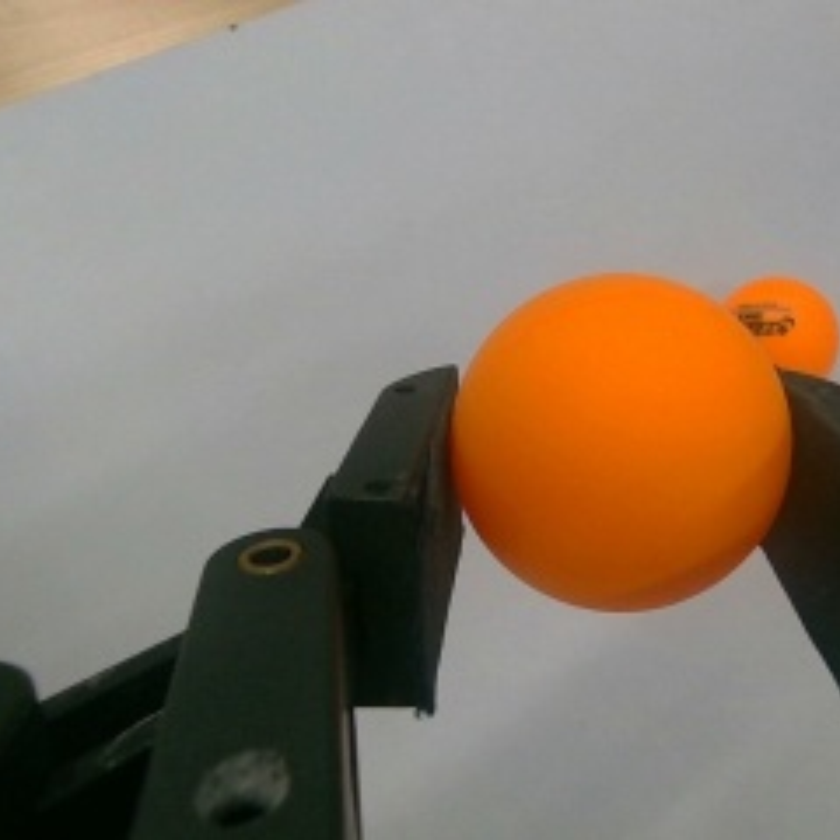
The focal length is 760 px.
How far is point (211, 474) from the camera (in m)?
0.220
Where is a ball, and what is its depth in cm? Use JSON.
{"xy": [785, 313], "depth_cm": 22.7}
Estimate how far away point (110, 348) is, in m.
0.237
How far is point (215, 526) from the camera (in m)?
0.213
